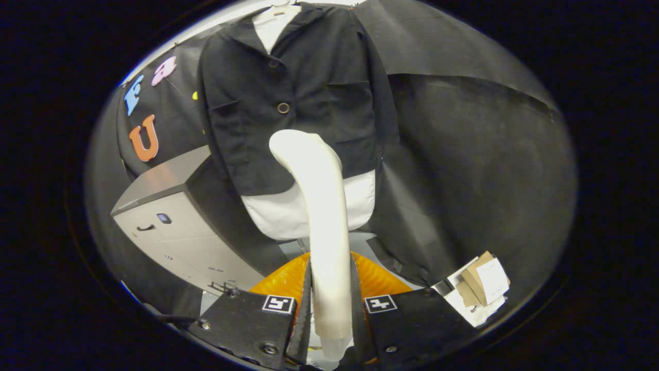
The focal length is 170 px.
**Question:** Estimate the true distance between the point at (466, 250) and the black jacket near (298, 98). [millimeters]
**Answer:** 907

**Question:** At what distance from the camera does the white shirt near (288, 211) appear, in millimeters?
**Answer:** 370

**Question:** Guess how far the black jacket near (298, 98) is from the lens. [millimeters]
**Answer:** 258

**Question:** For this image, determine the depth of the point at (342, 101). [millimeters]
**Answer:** 279

